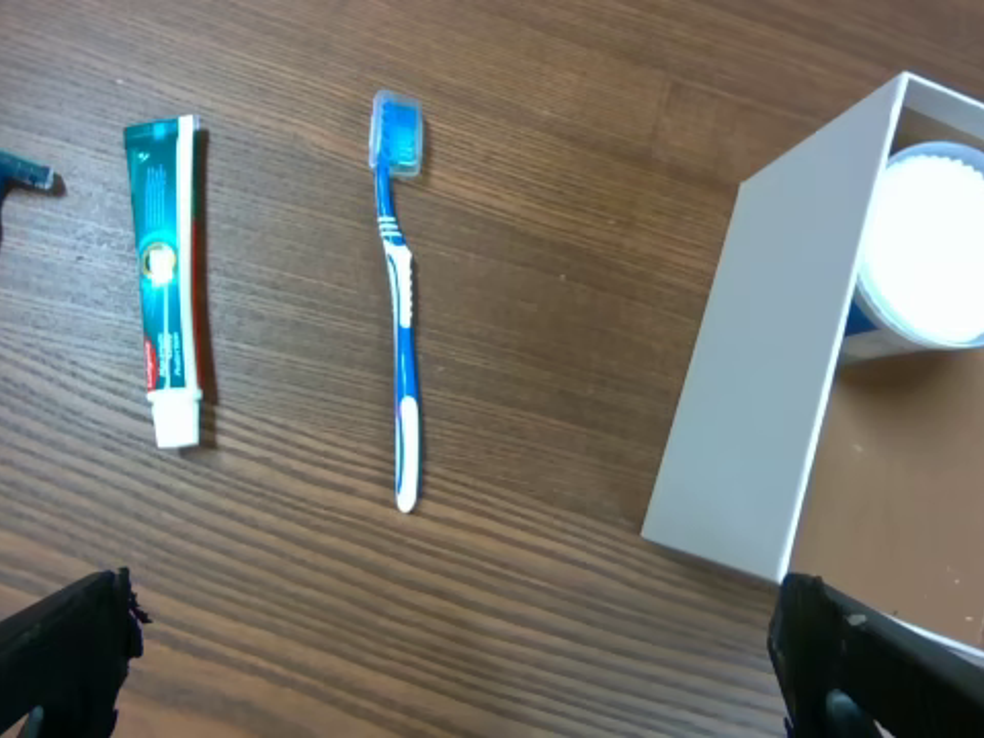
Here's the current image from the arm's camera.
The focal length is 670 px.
From the point of view of a person staring straight into this camera, is the toothpaste tube toward their right or left? -> Right.
If the toothpaste tube switched sides relative to the gripper, would it end up on the camera's left? -> No.
